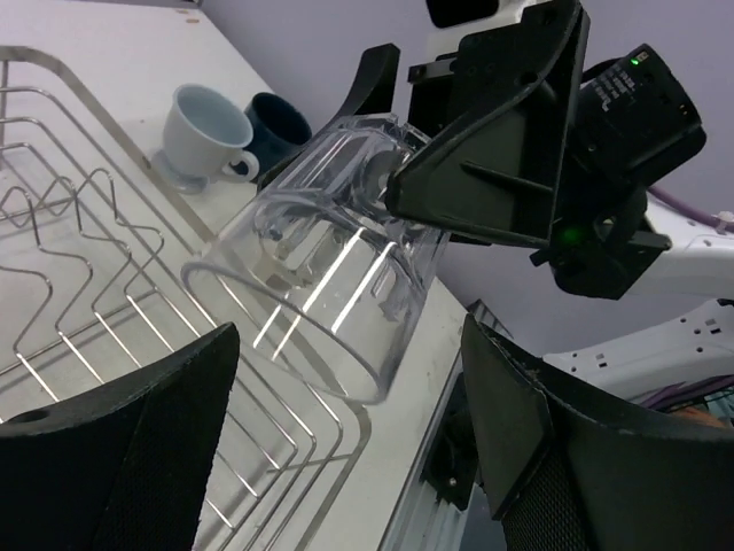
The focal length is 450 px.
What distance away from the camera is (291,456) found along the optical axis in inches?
16.70

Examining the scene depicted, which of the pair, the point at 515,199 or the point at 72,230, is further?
the point at 72,230

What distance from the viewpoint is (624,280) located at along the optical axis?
30.0 cm

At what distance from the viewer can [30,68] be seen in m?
0.46

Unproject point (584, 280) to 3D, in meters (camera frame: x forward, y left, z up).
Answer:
(0.301, -0.142, -0.001)

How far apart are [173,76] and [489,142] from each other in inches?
22.93

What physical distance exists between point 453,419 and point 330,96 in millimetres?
565

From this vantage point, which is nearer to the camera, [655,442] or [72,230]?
[655,442]

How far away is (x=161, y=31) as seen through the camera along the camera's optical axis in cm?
63.9

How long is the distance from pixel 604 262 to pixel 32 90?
1.494ft

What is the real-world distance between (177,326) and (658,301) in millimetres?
718

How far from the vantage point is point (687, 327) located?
439 mm

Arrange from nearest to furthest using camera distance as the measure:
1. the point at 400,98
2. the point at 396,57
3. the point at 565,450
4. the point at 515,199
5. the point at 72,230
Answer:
the point at 565,450 < the point at 515,199 < the point at 396,57 < the point at 72,230 < the point at 400,98

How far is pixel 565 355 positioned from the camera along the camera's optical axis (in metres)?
0.52

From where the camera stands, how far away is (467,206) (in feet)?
0.55

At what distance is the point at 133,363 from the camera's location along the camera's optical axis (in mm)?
375

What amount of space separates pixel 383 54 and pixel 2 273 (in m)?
0.33

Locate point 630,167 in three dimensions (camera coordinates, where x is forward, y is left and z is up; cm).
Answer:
(24.9, -14.4, 6.3)

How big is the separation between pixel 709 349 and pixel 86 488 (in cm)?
50.2

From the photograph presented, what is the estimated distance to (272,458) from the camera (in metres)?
0.41

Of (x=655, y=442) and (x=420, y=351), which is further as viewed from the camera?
(x=420, y=351)

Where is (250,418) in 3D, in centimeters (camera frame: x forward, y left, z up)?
(41.8, 11.6, -13.1)

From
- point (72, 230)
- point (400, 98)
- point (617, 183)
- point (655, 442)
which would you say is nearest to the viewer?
point (655, 442)
